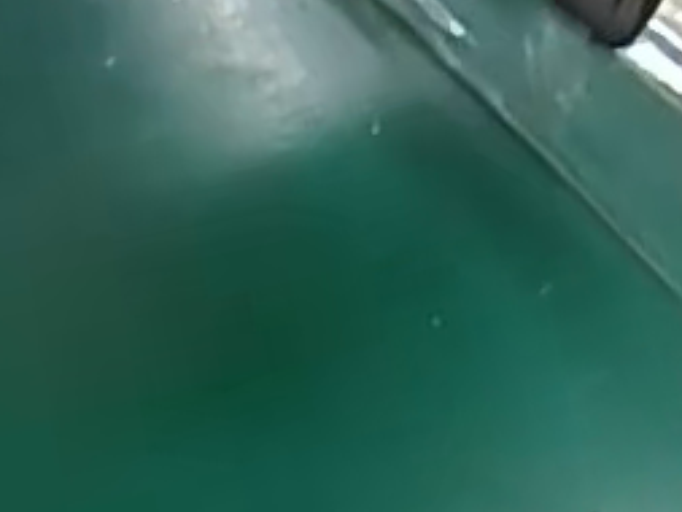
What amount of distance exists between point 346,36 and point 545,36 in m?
0.046

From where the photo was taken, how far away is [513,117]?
297mm

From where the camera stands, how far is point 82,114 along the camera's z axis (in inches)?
12.09

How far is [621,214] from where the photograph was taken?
11.25 inches

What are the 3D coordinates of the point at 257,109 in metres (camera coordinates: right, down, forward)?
(-0.016, -0.029, 0.311)

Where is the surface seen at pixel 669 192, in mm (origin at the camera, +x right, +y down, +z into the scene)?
(61, -12, 293)

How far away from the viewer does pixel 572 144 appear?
290 millimetres

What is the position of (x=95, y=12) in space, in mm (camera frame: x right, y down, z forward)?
(-48, -48, 316)

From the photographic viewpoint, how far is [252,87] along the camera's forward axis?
1.025ft

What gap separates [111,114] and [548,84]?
0.083m

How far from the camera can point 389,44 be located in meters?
0.325

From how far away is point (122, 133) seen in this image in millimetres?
306

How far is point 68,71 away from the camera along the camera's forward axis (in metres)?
0.312

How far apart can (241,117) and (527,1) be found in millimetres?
59

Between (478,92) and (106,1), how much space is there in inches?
3.00

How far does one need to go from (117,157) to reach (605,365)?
0.100 meters

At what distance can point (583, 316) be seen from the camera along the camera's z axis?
0.282 meters
